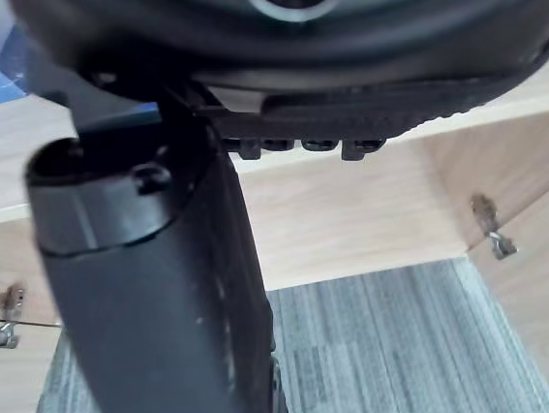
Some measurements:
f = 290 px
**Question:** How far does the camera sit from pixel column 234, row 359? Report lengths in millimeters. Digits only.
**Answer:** 56

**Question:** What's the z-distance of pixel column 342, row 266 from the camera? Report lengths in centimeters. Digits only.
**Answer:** 60.4

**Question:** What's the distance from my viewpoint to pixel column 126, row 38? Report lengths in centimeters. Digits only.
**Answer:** 4.4

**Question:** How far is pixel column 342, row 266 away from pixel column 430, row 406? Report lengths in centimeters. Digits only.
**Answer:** 27.6

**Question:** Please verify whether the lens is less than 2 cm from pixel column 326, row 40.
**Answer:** nope

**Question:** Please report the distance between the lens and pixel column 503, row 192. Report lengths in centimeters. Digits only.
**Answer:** 36.8

